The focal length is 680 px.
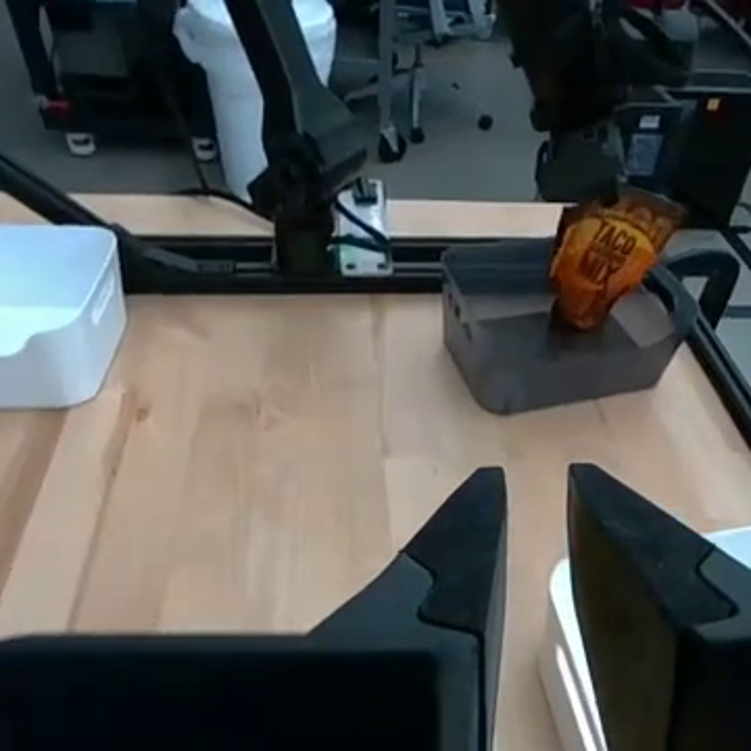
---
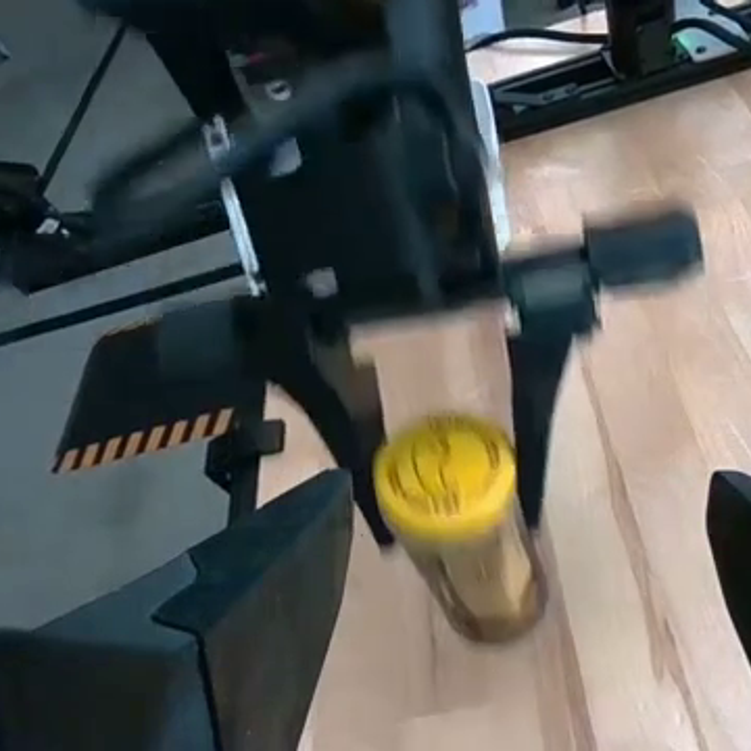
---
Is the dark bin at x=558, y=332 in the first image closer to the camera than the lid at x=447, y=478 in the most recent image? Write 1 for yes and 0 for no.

0

